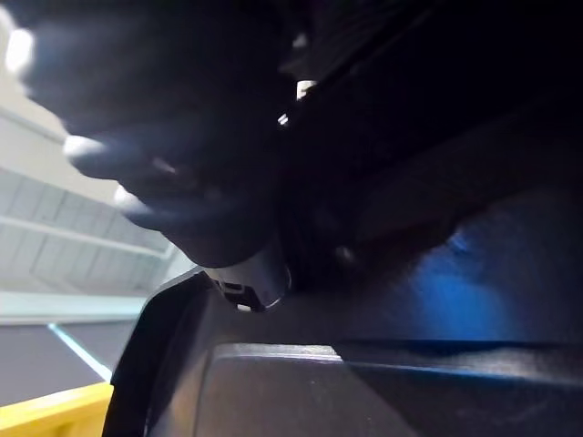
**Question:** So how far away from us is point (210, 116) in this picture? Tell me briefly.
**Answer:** 2 inches.

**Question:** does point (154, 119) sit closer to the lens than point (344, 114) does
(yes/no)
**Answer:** yes

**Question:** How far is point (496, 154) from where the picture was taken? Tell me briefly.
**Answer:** Around 3 inches.

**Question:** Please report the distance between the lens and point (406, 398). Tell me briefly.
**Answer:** 3 inches or so.

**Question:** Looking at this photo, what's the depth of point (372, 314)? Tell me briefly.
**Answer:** The camera is 4 inches from point (372, 314).

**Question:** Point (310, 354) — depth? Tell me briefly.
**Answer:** 4 inches from the camera.

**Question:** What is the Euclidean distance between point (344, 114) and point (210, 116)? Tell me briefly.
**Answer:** Roughly 2 inches.

